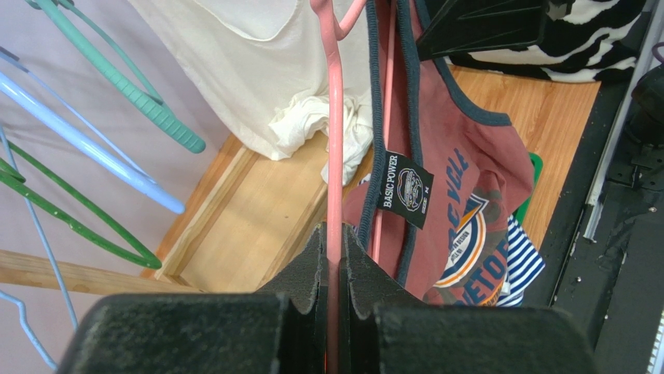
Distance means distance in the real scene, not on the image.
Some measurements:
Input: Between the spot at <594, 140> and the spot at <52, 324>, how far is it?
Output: about 104.0 cm
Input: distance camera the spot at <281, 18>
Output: about 50.7 cm
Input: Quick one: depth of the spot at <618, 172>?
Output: about 52.5 cm
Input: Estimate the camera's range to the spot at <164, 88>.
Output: about 66.1 cm
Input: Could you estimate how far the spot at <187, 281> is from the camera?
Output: about 70.1 cm
